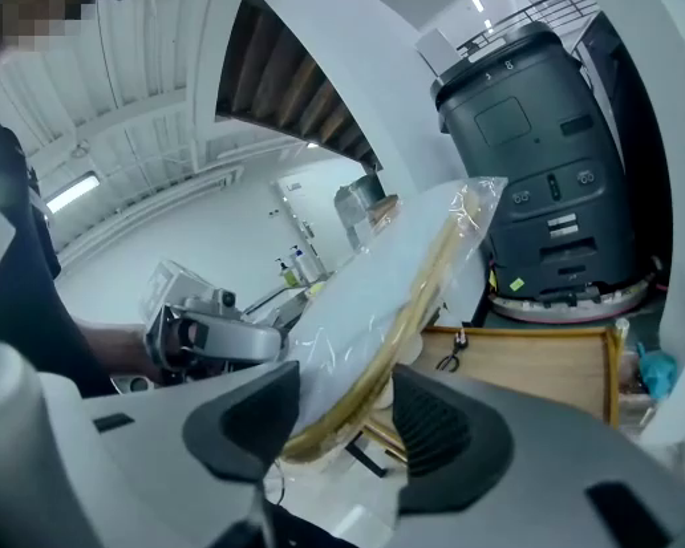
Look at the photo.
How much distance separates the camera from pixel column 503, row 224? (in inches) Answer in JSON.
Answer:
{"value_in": 23.7}
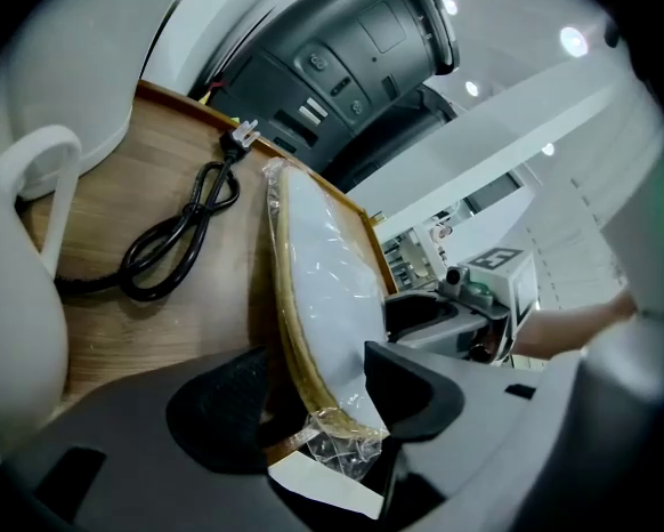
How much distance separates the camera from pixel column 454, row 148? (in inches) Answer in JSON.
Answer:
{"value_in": 20.4}
